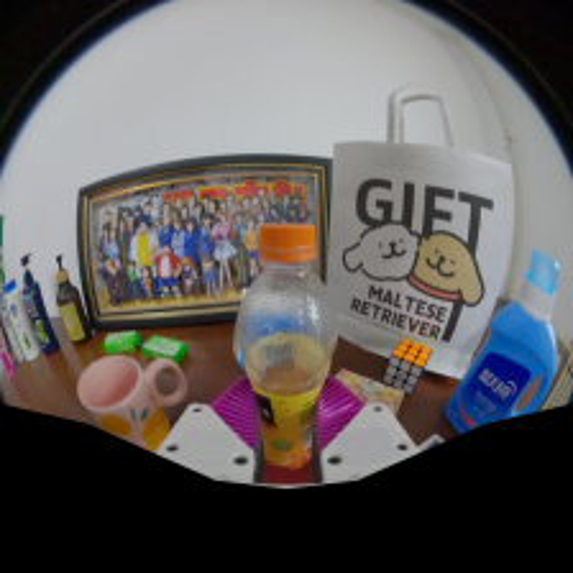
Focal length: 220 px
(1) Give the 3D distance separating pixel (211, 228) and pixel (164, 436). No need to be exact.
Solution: 15 inches.
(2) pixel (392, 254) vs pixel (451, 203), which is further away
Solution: Pixel (392, 254).
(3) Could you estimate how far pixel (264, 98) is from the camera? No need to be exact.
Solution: 16 inches.
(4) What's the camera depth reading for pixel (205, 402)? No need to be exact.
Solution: 10 inches.
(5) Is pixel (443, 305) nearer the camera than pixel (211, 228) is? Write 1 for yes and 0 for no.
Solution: 1
